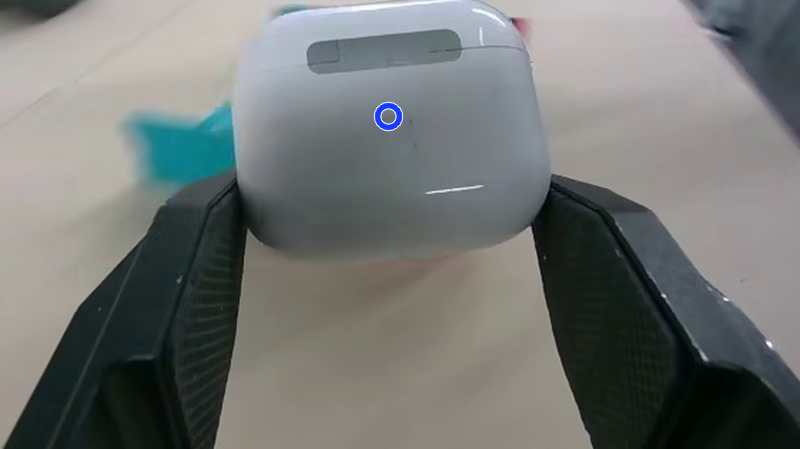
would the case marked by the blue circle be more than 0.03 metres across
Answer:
yes
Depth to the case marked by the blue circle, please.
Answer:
0.087 metres
